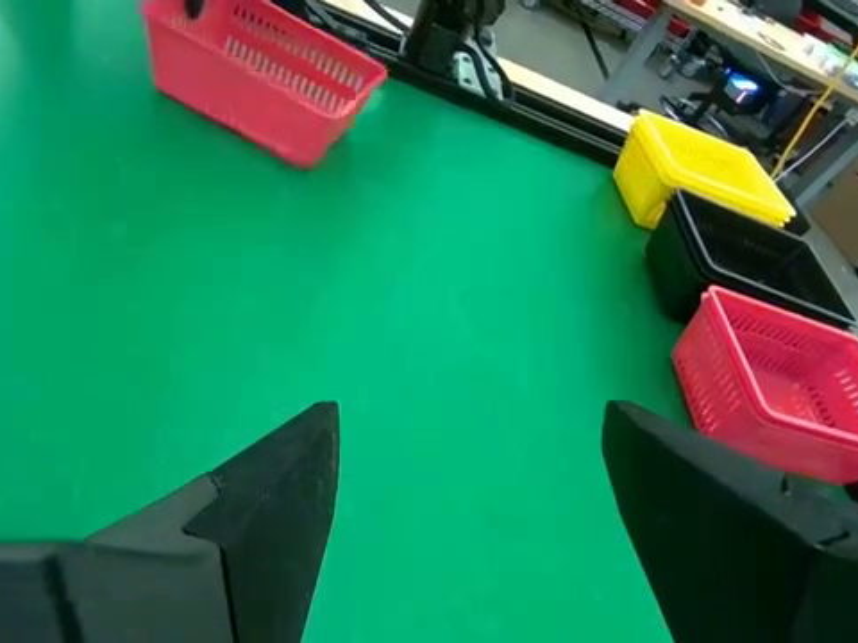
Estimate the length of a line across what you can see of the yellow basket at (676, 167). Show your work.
Real span ~ 16.2 cm
Edges: (620, 157), (782, 224)
Apparent span = sqrt((782 - 620)**2 + (224 - 157)**2) = 175 px
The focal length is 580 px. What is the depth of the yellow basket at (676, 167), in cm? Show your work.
Depth = focal length * real span / apparent span = 580 * 16.2 / 175 = 53.7 cm
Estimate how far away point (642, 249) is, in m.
0.537
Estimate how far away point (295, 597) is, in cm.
8.0
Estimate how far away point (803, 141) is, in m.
2.837
